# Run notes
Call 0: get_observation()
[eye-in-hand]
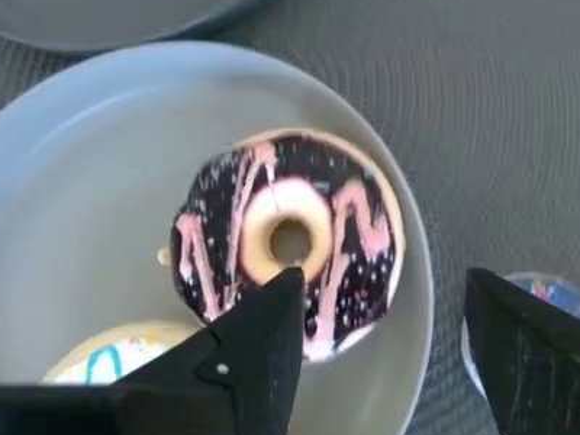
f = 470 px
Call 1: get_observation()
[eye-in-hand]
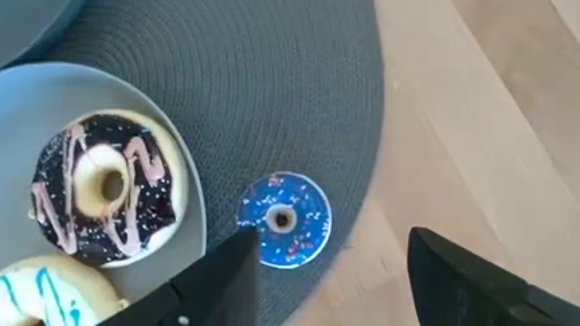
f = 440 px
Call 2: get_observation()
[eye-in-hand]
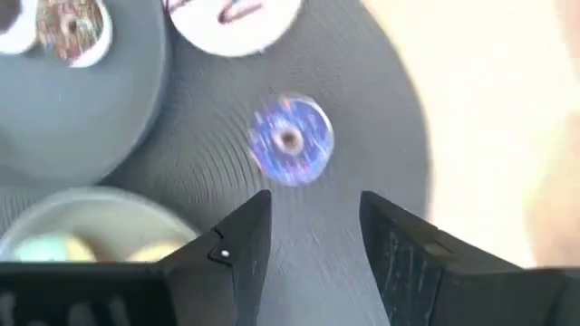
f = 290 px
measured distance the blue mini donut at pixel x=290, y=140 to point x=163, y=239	4 inches
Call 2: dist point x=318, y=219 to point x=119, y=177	6 inches
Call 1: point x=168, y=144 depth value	9 inches
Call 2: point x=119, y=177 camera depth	8 inches
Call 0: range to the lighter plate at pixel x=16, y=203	8 inches
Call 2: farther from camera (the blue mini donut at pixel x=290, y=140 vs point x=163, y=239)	point x=163, y=239
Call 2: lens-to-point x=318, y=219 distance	7 inches
